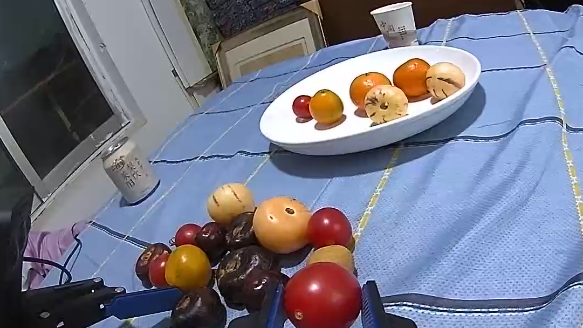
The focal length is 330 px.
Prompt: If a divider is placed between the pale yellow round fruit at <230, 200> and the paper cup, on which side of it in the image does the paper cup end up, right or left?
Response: Right.

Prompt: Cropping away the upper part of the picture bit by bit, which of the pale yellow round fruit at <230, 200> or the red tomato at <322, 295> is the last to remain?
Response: The red tomato.

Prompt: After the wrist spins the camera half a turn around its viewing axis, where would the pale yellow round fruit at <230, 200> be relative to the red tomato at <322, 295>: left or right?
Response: Right.

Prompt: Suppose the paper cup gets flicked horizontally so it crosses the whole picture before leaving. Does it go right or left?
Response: Left.

